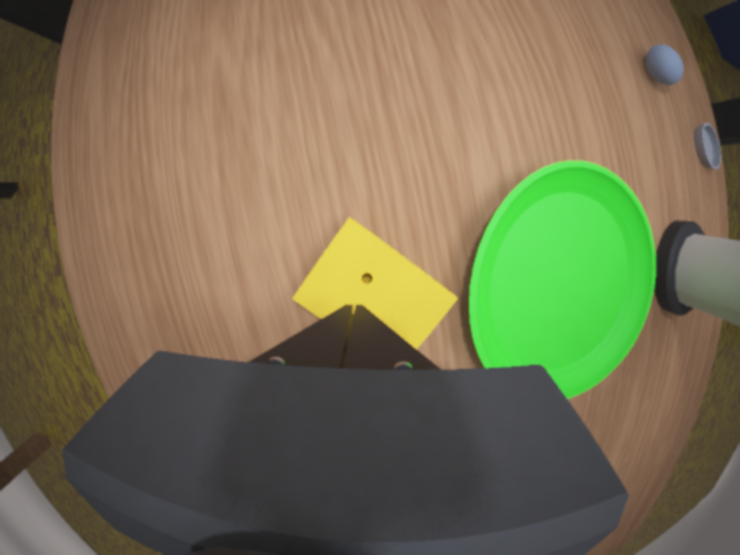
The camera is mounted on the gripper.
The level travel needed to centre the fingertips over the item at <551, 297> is 6 inches.
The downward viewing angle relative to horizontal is 79°.
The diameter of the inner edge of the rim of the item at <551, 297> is 6 inches.
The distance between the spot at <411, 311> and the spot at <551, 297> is 4 inches.
